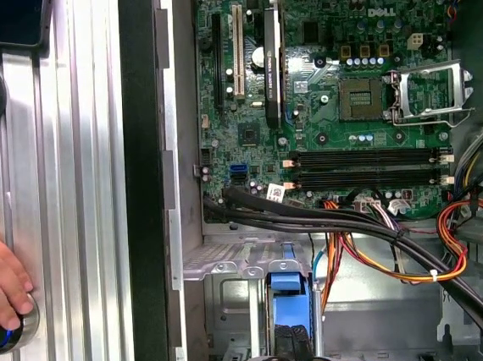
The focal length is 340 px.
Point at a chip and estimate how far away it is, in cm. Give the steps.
Position in the image: (360, 95)
Edges: (339, 99), (381, 99)
Size in the image = 381 - 339 = 42 px
True size ≈ 4.1 cm
Distance = focal length * true size / size in the image = 340 * 4.1 / 42 = 33.2 cm
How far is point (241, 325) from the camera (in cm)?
34.9
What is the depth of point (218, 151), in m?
0.329
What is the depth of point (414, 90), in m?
0.323
